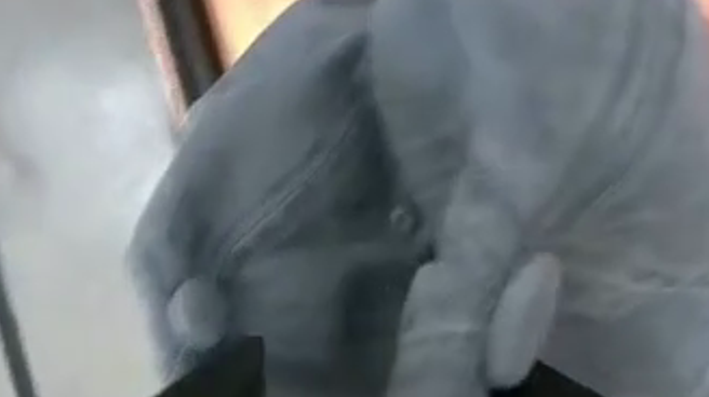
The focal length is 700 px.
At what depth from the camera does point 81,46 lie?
151.3 centimetres

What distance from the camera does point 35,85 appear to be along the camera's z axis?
1.572 metres

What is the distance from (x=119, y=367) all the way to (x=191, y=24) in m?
1.299

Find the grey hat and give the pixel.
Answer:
(558, 216)

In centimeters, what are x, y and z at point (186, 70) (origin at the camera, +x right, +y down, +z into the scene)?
(-8.1, -6.2, 33.6)

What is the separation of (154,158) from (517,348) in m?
1.412

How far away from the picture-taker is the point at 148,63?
1436mm

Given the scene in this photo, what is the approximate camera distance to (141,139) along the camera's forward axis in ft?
4.741

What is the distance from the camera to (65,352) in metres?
1.544

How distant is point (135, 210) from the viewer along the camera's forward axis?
145.6cm

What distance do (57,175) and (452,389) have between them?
161.3 cm

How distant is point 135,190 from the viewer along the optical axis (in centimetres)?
145.5

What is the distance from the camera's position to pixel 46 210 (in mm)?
1562

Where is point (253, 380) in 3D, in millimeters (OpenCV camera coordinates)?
(-13, 23, 87)
